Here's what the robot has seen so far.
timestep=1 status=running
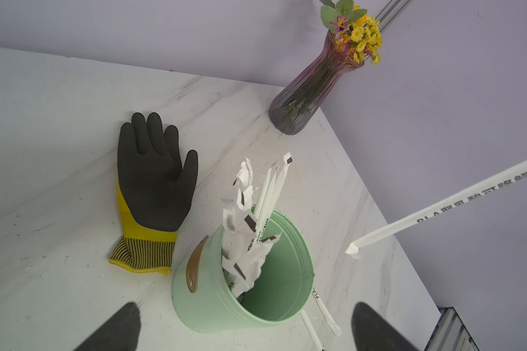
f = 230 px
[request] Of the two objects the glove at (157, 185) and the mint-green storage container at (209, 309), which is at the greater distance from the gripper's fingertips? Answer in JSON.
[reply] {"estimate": "glove"}
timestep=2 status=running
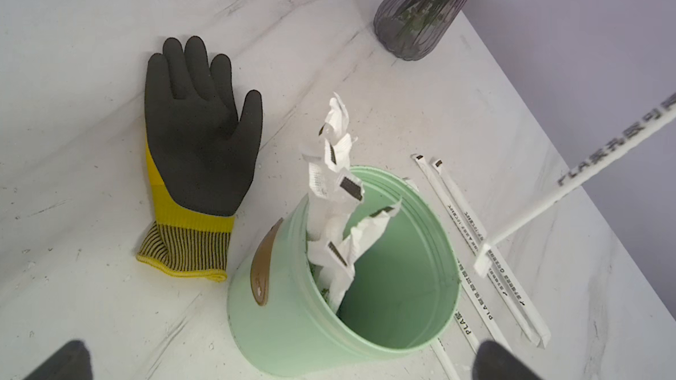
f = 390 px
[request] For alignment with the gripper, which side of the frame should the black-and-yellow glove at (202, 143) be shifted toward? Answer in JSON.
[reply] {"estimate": "right"}
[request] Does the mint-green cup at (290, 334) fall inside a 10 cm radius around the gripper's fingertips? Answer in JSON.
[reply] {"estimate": false}
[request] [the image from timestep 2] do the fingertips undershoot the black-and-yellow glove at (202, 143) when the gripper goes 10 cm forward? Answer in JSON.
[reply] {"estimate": true}
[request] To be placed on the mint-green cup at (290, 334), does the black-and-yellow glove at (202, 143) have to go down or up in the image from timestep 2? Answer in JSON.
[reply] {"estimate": "down"}
